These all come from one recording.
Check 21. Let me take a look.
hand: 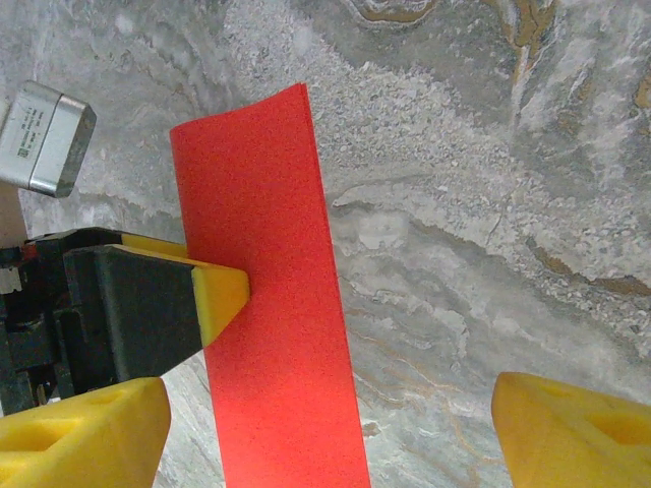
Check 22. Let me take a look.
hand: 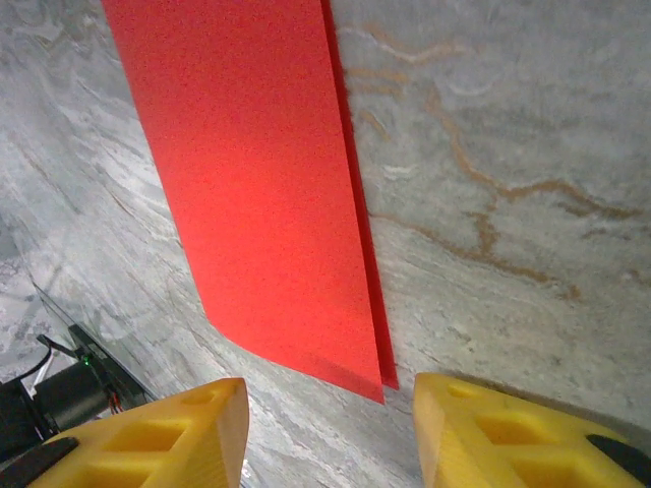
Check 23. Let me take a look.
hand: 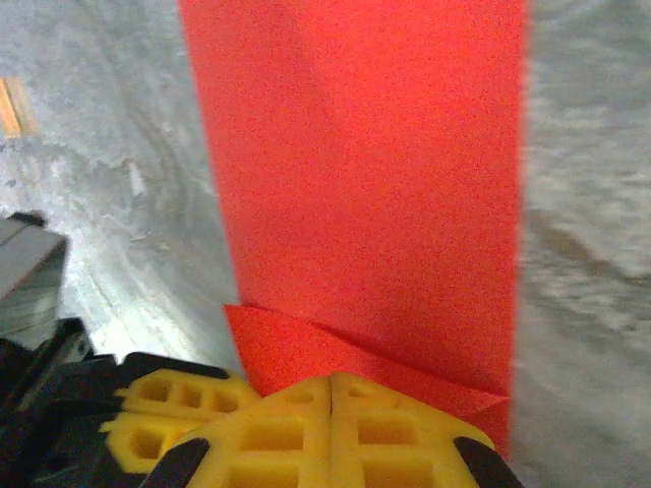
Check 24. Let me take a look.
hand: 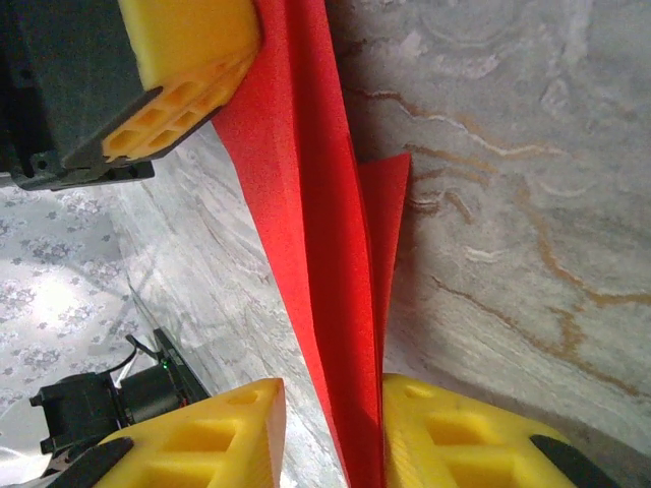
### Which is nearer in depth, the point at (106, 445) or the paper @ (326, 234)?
the point at (106, 445)

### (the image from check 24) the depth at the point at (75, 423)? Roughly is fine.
39 cm

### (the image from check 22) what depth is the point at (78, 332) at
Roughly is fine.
49 cm

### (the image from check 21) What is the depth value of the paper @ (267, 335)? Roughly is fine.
20 cm

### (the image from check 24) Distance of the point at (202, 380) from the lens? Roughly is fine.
40 cm

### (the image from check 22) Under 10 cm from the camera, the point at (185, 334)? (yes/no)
no

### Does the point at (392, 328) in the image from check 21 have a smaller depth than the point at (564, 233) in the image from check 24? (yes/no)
no

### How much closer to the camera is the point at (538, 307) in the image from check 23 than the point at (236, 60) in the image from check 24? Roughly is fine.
4 cm

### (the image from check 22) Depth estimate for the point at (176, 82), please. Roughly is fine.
12 cm

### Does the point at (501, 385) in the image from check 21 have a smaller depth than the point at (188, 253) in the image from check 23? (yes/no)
yes

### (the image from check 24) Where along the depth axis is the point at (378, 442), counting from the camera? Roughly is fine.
9 cm

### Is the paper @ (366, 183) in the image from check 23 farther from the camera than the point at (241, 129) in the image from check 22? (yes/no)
no

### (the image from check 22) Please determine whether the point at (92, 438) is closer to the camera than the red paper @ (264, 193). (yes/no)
yes

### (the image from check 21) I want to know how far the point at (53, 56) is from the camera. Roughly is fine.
42 cm

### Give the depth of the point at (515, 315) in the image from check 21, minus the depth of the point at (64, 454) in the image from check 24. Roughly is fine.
-25 cm

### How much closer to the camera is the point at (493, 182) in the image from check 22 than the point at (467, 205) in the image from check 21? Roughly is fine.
6 cm

